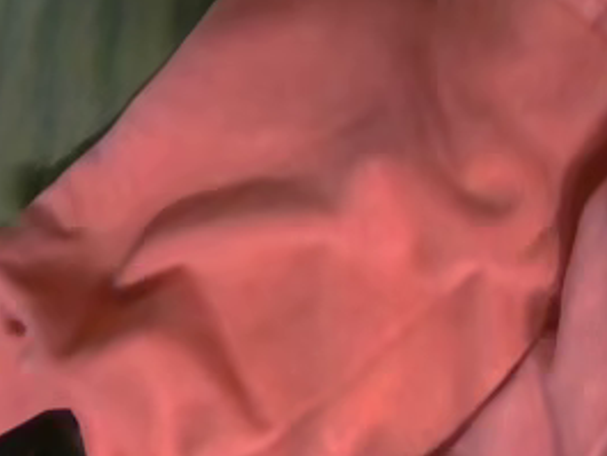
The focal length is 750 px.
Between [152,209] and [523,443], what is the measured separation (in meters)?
0.131

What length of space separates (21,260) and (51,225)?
1.4 centimetres

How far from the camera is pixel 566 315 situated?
0.611 feet

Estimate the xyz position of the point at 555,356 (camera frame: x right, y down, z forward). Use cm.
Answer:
(6.8, 3.5, 19.4)

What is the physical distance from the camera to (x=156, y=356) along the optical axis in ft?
0.756

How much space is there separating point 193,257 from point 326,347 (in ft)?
0.159

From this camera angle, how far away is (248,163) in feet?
0.733

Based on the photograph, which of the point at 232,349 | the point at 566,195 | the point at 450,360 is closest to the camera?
the point at 566,195

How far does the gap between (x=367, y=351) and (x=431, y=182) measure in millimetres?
54

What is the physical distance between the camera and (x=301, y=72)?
8.32 inches

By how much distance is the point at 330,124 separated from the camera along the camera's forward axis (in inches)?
8.31

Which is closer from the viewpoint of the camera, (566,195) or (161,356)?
(566,195)

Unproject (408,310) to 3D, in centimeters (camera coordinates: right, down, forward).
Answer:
(3.1, 2.4, 21.4)

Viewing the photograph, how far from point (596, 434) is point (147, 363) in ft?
0.424

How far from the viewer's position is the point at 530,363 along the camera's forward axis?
0.664 ft

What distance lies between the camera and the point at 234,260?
230 mm

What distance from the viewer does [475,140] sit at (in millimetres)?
196

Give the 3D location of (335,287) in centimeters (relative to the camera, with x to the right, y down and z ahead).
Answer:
(1.0, 1.7, 22.1)

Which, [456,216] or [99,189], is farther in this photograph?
[99,189]

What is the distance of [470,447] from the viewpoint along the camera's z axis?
21.3 centimetres

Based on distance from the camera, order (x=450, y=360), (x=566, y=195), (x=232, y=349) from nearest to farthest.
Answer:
(x=566, y=195) < (x=450, y=360) < (x=232, y=349)

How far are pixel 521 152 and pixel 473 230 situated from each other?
0.083 ft

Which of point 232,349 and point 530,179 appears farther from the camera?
point 232,349
